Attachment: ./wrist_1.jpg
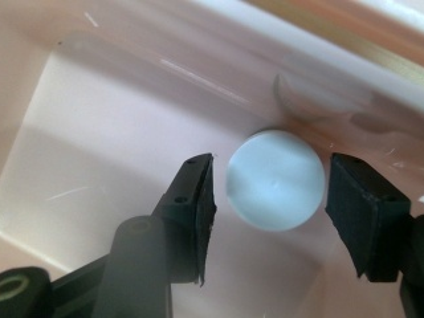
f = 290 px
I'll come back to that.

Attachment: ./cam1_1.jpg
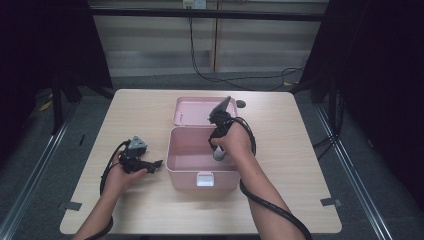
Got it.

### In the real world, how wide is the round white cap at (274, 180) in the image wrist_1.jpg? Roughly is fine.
4 cm.

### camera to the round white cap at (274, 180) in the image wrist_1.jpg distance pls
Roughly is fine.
11 cm.

